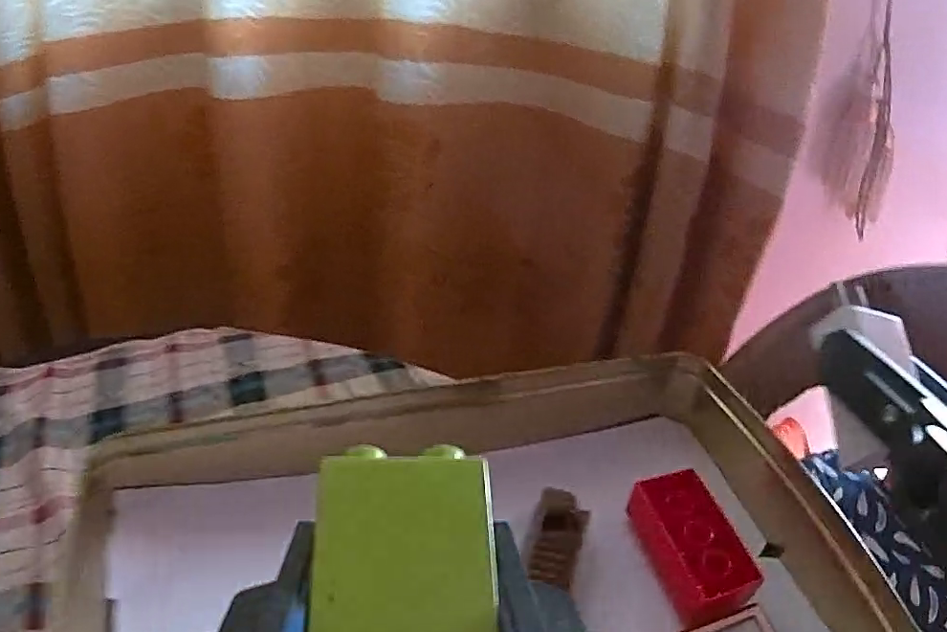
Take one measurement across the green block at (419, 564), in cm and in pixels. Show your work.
Actual size ~ 3.0 cm
Opposite edges: (312, 566), (495, 564)
Apparent size = sqrt((495 - 312)**2 + (566 - 564)**2) = 183 px
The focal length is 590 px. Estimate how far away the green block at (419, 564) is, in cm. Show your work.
Depth = focal length * actual size / apparent size = 590 * 3.0 / 183 = 9.7 cm
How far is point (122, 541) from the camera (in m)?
0.223
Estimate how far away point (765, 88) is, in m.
0.333
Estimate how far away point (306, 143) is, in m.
0.446
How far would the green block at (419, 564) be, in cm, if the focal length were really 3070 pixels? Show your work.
Depth = focal length * actual size / apparent size = 3070 * 3.0 / 183 = 50.3 cm
